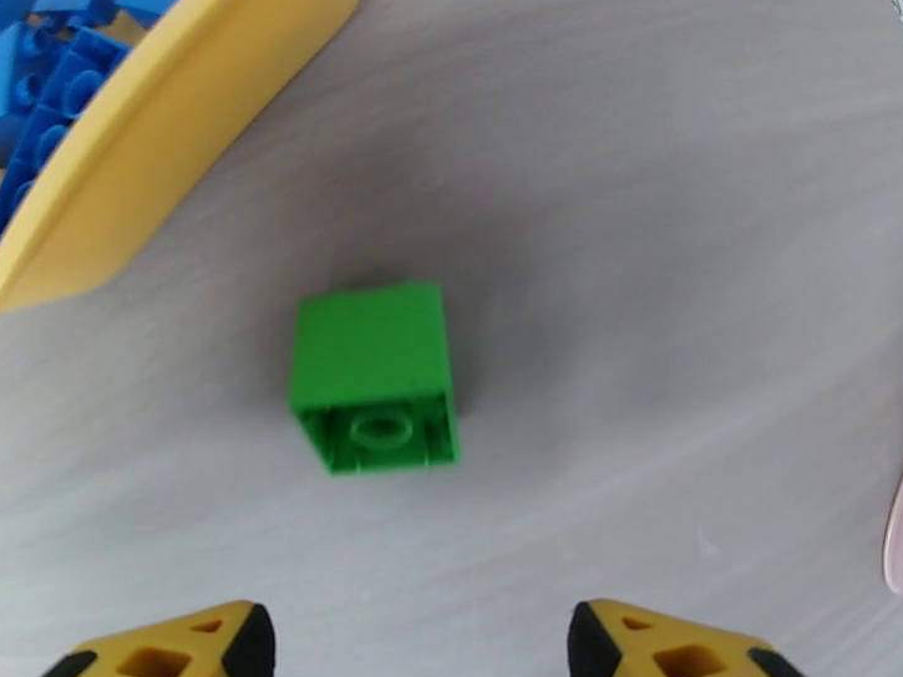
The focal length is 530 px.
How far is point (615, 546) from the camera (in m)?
0.131
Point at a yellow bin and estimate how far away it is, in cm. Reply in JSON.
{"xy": [136, 136], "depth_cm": 7.4}
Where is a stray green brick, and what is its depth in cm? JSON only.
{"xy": [373, 373], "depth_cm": 9.8}
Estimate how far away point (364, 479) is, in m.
0.131
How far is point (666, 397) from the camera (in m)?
0.126
